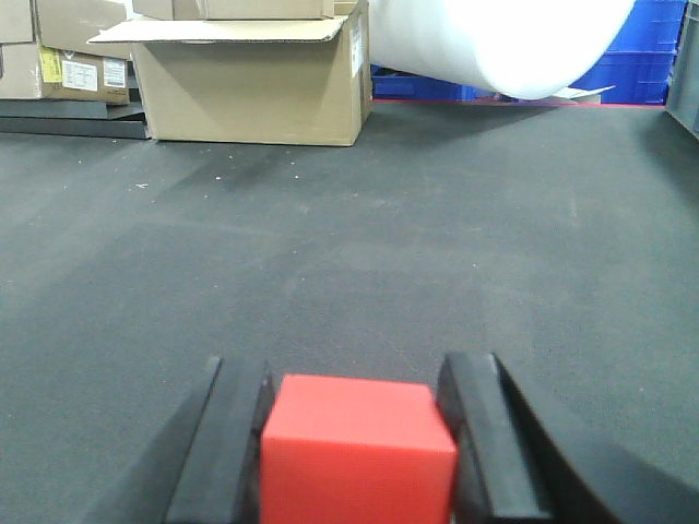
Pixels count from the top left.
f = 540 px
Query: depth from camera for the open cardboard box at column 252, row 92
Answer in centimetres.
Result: Looks like 106.8 cm.
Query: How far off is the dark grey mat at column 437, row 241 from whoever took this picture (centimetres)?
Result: 72.4 cm from the camera.
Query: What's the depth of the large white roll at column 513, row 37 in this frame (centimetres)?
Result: I'd say 102.4 cm.
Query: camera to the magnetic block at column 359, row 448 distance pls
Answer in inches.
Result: It's roughly 3.5 in from the lens.
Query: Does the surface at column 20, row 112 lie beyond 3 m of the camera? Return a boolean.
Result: False
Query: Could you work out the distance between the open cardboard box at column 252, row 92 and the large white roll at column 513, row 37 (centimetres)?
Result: About 50.9 cm.
